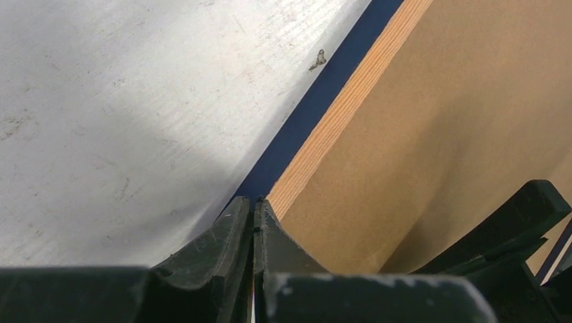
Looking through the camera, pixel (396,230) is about 24.5 cm away.
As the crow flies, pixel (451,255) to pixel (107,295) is 22.2 cm.
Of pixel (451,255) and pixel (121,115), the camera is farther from pixel (451,255).
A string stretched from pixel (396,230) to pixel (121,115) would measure 19.0 cm.
